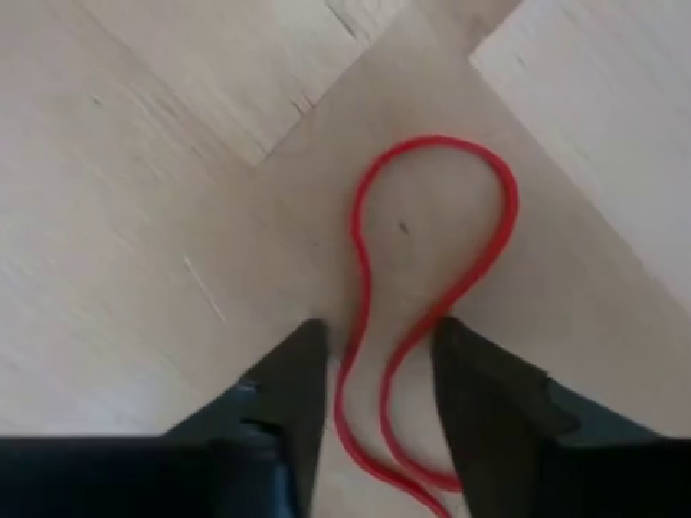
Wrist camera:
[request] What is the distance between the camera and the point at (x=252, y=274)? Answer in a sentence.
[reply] The depth is 4.2 inches.
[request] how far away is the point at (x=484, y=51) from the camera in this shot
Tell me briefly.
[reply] Maybe 3.6 inches.
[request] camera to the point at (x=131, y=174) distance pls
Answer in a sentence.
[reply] The point at (x=131, y=174) sits about 4.0 inches away.
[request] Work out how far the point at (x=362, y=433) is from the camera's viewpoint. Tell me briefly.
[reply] 4.5 inches or so.
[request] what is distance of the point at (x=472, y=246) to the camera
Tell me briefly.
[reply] 4.0 inches or so.
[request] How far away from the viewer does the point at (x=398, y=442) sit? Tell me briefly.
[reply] About 4.5 inches from the camera.
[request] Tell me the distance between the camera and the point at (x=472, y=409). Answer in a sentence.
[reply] I'd estimate 3.6 inches.
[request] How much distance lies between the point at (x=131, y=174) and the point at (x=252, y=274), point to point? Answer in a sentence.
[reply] The distance is about 1.3 inches.
